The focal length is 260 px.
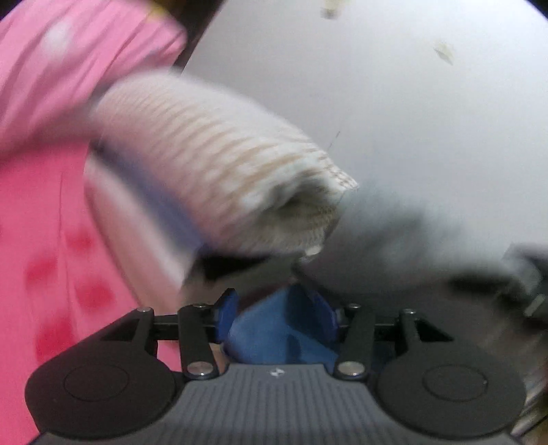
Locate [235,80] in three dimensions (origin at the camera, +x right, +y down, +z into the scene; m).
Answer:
(-0.225, -0.847, 1.212)

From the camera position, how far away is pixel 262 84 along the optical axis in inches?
44.71

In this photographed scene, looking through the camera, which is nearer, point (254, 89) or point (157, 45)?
point (157, 45)

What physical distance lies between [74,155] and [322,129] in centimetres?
95.1

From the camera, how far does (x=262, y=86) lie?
1135 mm

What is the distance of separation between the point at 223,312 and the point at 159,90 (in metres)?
0.185

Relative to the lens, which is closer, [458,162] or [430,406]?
[430,406]

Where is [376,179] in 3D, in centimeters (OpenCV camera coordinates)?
(41.3, -22.9, 97.8)

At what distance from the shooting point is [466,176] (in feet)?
2.556

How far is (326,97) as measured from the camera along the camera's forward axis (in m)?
0.994

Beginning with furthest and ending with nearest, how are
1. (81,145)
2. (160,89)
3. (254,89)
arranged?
(254,89) → (81,145) → (160,89)

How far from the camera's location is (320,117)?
1.030m

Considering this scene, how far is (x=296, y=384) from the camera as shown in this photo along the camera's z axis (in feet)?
0.184

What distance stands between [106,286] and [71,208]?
0.494 ft

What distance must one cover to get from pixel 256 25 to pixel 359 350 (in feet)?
5.239

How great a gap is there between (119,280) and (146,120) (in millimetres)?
183

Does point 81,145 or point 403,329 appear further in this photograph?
point 81,145

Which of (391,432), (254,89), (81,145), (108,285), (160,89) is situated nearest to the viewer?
(391,432)

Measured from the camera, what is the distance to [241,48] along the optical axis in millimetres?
1157

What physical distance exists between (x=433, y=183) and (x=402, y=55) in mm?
564

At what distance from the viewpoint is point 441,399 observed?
1.62 inches

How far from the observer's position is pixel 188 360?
64 mm

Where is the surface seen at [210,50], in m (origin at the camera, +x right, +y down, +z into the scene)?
(-0.416, -1.171, 1.270)
